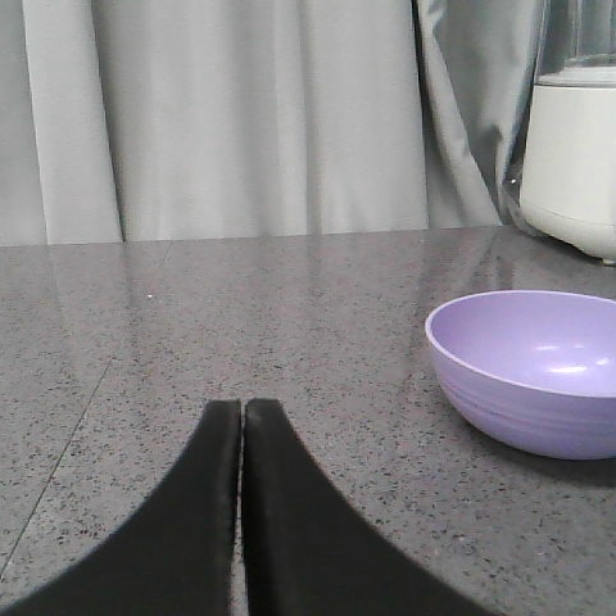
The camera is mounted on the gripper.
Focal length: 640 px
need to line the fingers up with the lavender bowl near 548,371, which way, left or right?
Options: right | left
right
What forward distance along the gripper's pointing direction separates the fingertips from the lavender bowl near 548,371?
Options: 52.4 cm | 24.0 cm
24.0 cm
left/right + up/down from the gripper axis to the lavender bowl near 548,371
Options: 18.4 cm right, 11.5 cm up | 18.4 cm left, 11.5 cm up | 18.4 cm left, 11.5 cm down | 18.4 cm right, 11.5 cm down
18.4 cm right, 11.5 cm down
